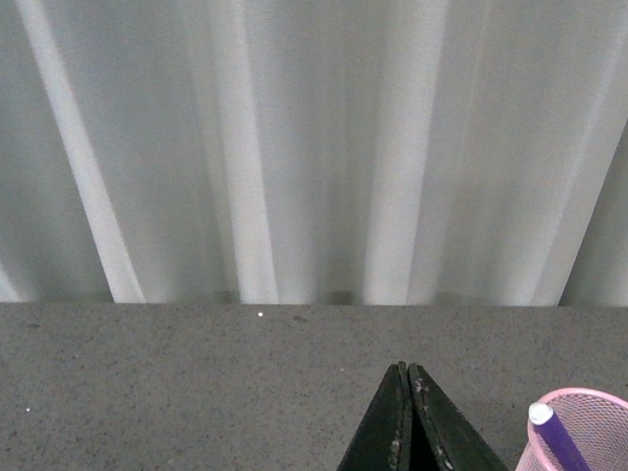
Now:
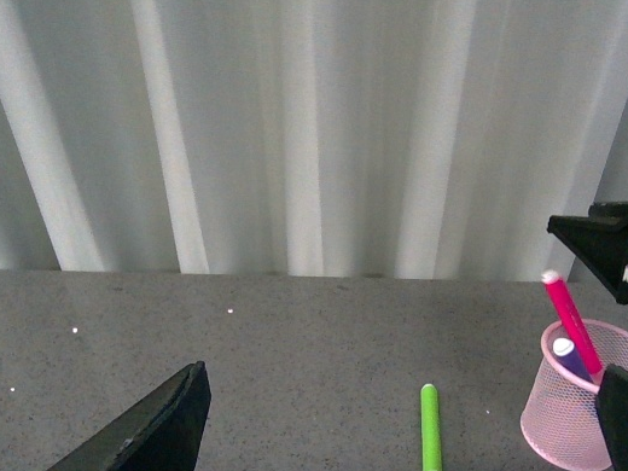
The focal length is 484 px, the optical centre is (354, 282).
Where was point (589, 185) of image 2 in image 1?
[588, 199]
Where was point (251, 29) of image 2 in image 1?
[174, 13]
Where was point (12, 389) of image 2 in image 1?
out of view
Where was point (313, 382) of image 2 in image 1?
[254, 453]
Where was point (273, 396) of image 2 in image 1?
out of view
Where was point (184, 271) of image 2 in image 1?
[116, 299]
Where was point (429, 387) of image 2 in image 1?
hidden
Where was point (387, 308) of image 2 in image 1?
[350, 346]
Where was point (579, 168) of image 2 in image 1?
[576, 182]
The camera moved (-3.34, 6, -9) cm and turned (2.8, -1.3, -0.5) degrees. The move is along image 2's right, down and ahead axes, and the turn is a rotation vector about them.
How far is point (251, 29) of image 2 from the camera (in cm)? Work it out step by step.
Match in image 1: (174, 13)
Lens distortion: small
Corrected for the turn = (174, 13) rotated by (-2.8, 1.3, 0.5) degrees = (193, 44)
Disparity in x = 193 - 251 = -58 px
Pixels from centre = 193 - 354 = -161 px
Depth = (focal length × move right - pixels from centre × move ahead) / disparity = (484 × (-3.34) - (-161) × (-9)) / (-58) = (-1616.56 - 1449) / (-58) = -3065.56 / (-58) = 52.9 cm
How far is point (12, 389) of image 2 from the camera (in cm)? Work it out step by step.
Match in image 1: out of view, so can't triangulate
Depth ≈ 45.5 cm
